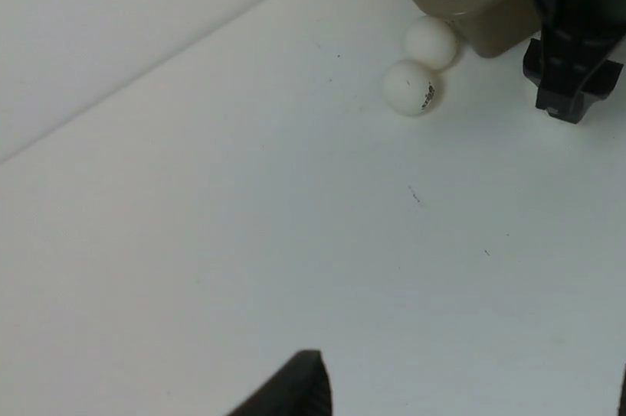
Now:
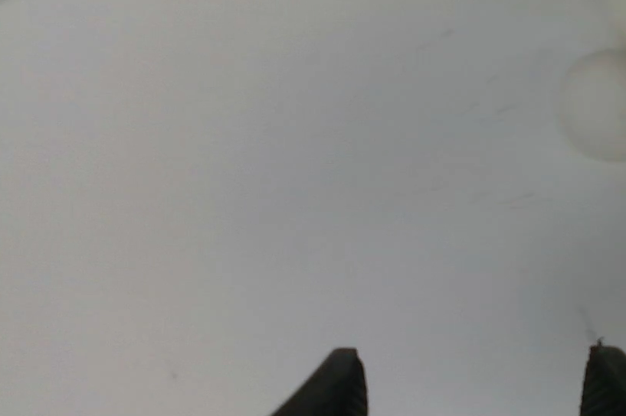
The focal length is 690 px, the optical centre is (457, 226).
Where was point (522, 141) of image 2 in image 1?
[369, 122]
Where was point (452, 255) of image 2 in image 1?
[342, 181]
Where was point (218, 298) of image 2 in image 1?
[219, 236]
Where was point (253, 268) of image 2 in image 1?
[236, 217]
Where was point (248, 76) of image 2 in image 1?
[217, 129]
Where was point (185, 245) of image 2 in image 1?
[195, 217]
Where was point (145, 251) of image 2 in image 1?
[173, 226]
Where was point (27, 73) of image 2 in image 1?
[84, 160]
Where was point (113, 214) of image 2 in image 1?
[150, 214]
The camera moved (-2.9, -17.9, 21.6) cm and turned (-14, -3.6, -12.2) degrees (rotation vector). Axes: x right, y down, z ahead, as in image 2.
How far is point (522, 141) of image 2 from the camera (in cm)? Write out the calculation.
In image 1: (369, 122)
Lens distortion: small
Corrected for the turn = (369, 122) rotated by (14, 3.6, 12.2) degrees = (452, -72)
Disparity in y = -72 - 141 = -213 px
Pixels from centre = -72 - 226 = -298 px
Depth = (focal length * move down - pixels from centre * move ahead) / disparity = (690 * (-17.9) - (-298) * 21.6) / (-213) = (-12351 - (-6436.8)) / (-213) = -5914.2 / (-213) = 27.8 cm
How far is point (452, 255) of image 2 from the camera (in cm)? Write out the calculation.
In image 1: (342, 181)
Lens distortion: small
Corrected for the turn = (342, 181) rotated by (14, 3.6, 12.2) degrees = (412, -12)
Disparity in y = -12 - 255 = -267 px
Pixels from centre = -12 - 226 = -238 px
Depth = (focal length * move down - pixels from centre * move ahead) / disparity = (690 * (-17.9) - (-238) * 21.6) / (-267) = (-12351 - (-5140.8)) / (-267) = -7210.2 / (-267) = 27.0 cm
